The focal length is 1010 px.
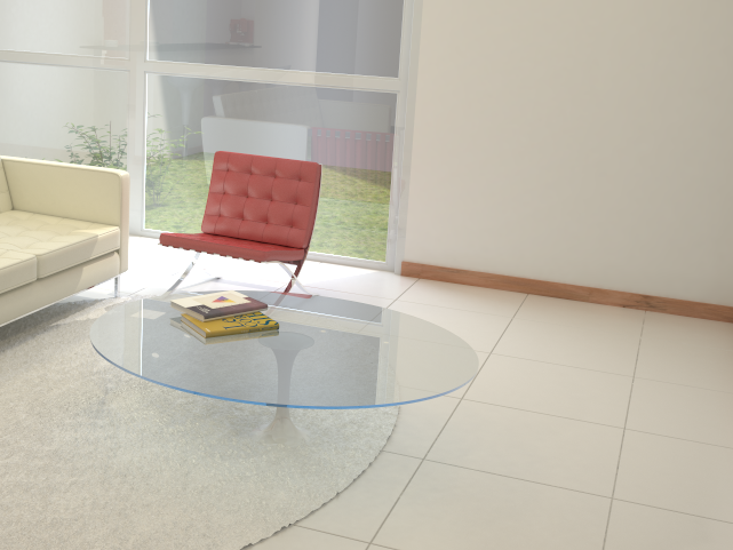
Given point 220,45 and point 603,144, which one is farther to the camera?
point 220,45

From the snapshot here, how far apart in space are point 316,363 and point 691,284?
3.22 meters

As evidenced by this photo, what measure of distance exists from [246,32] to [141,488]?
13.0 feet

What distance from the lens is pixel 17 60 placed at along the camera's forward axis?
727 centimetres

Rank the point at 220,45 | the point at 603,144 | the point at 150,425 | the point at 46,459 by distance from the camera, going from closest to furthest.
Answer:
1. the point at 46,459
2. the point at 150,425
3. the point at 603,144
4. the point at 220,45

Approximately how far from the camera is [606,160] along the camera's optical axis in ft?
20.2

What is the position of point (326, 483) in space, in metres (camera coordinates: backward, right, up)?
(-3.70, -0.15, -0.75)

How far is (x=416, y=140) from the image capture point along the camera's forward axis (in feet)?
21.2

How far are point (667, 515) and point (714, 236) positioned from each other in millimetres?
2778

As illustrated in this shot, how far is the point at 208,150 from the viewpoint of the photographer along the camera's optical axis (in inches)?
275

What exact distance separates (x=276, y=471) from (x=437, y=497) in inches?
23.3

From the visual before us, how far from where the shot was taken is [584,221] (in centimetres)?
627

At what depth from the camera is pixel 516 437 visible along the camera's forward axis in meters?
4.26

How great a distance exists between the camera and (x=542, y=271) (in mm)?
6416

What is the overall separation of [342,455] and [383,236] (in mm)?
2975

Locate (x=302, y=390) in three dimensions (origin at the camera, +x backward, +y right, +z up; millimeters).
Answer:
(-3469, -220, -392)

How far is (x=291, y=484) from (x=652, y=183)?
339cm

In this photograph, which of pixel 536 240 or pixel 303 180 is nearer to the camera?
pixel 303 180

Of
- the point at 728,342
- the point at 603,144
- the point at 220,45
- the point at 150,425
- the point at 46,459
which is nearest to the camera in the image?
the point at 46,459

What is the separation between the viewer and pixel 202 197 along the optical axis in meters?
7.08

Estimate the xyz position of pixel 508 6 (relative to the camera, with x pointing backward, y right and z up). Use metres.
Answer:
(-6.11, 0.85, 1.62)

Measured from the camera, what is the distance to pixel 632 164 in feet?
20.0

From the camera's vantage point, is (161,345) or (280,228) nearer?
(161,345)
